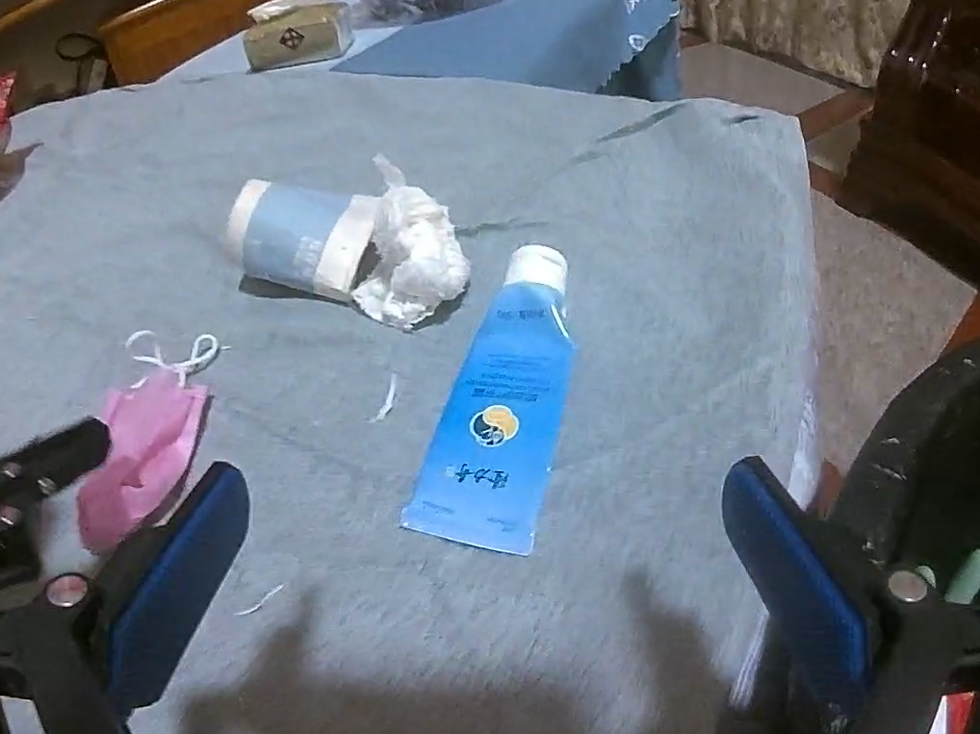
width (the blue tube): 45 millimeters
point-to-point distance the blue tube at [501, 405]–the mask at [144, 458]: 146 millimeters
